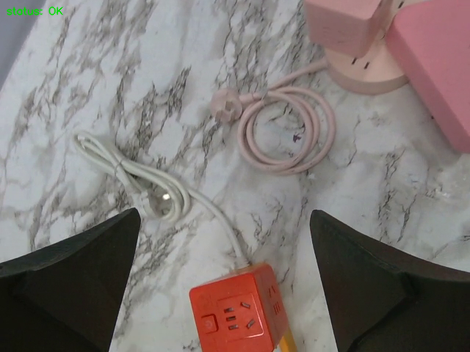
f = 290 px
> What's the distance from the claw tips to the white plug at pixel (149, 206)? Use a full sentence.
The gap from the gripper tips to the white plug at pixel (149, 206) is around 18 centimetres.
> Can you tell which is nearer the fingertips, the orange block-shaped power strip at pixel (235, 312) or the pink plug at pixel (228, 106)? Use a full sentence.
Of the orange block-shaped power strip at pixel (235, 312) and the pink plug at pixel (228, 106), the manipulator's fingertips sit nearer to the orange block-shaped power strip.
